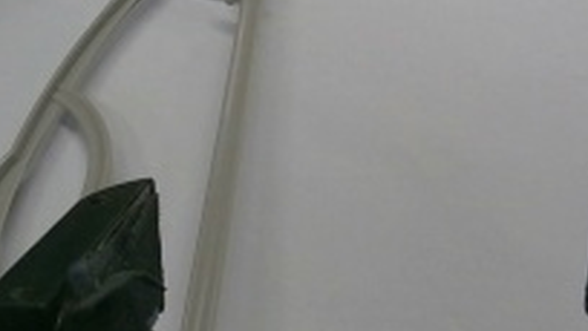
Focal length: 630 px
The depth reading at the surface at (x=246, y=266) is 23.7 centimeters.
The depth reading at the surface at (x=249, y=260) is 23.8 centimeters.
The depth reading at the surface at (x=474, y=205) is 24.5 centimeters.
